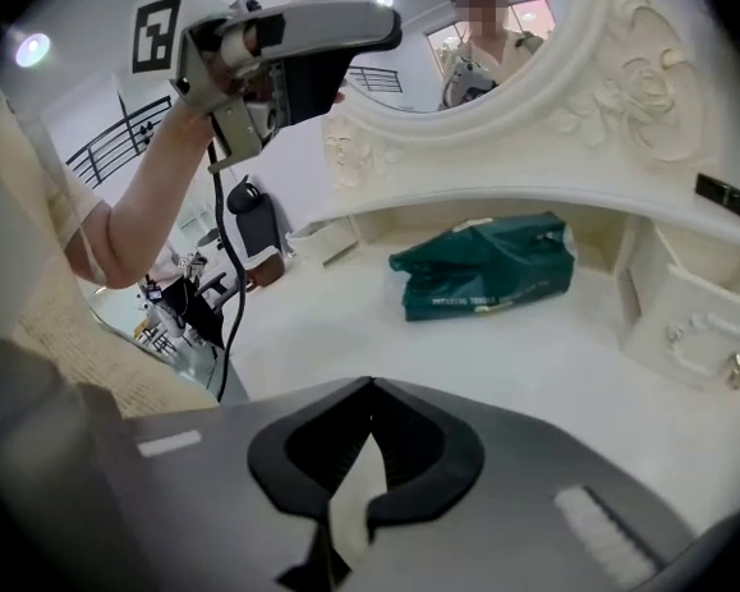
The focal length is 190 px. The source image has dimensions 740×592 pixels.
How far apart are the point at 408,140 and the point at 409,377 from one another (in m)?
0.341

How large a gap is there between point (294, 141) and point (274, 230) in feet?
1.721

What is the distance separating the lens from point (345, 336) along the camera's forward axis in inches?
8.16

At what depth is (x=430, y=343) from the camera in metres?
0.162

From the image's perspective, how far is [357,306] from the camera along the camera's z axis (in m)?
0.243

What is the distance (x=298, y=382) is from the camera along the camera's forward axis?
18.0 cm

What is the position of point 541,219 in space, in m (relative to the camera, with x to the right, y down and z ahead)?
(0.136, -0.059, 0.115)

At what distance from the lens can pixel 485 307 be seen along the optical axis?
0.146 m

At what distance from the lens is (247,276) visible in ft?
1.334

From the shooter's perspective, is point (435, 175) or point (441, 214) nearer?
point (435, 175)

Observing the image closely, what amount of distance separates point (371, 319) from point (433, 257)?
0.321 feet

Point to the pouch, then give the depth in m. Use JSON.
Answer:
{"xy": [485, 265], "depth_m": 0.137}

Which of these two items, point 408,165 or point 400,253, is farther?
point 408,165

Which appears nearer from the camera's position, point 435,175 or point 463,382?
point 463,382

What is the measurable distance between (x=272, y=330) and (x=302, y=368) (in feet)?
0.365

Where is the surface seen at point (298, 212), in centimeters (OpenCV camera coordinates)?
(-31.1, -35.6, 76.3)

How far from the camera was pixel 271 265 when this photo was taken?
0.414 meters

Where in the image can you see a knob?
(735, 368)

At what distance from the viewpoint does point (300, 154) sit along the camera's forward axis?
1.642 ft
